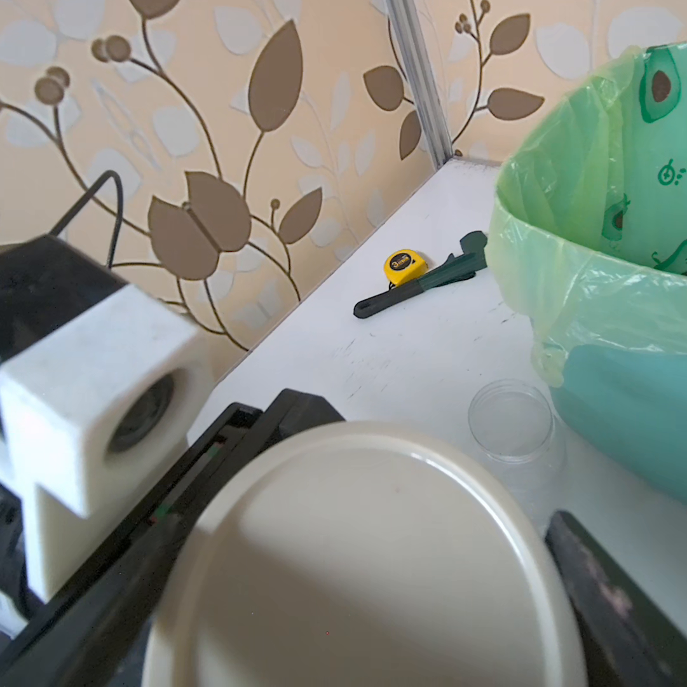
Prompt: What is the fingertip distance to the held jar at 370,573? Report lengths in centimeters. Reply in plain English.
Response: About 0.7 cm from the held jar at 370,573.

